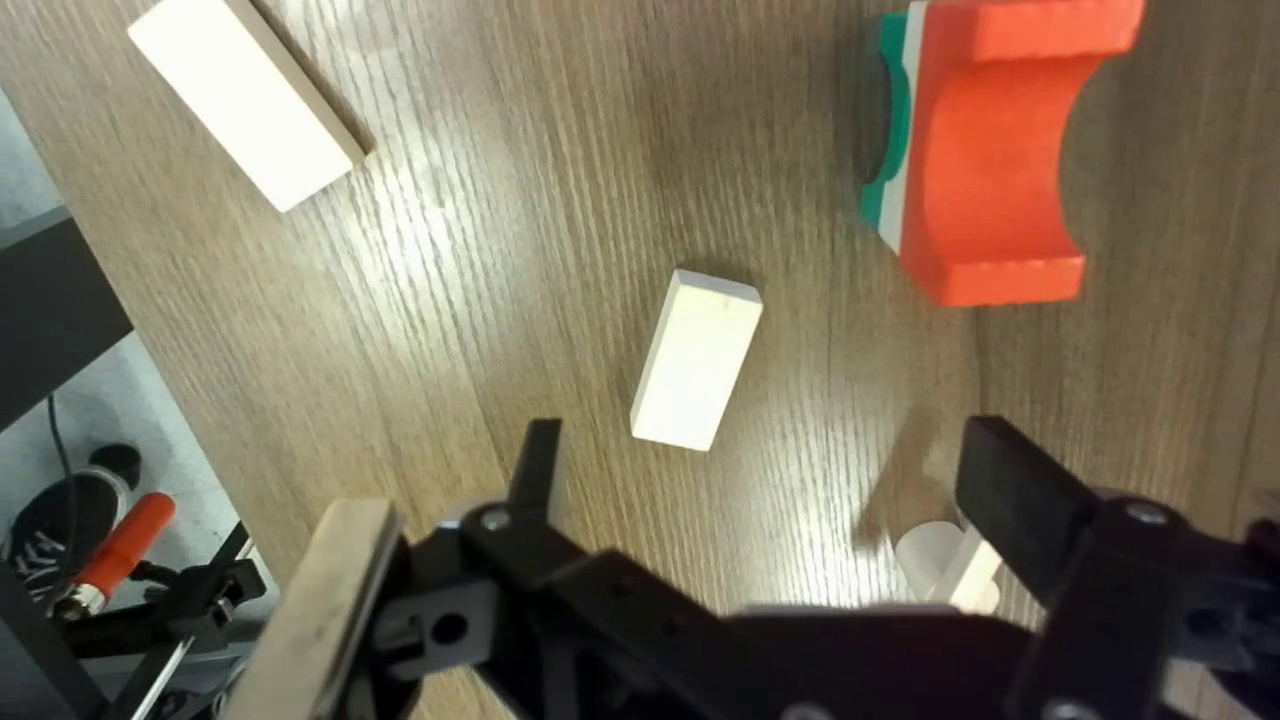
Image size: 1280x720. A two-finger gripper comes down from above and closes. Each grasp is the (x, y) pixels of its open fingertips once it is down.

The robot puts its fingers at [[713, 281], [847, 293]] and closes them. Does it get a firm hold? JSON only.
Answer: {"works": false, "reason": "finger_hits_object"}

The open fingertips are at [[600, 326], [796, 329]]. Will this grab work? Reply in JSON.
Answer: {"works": true}

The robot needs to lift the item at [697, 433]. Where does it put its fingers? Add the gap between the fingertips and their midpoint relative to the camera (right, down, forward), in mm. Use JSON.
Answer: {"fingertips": [[618, 339], [759, 372]], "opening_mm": 52, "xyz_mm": [17, -2, 257]}

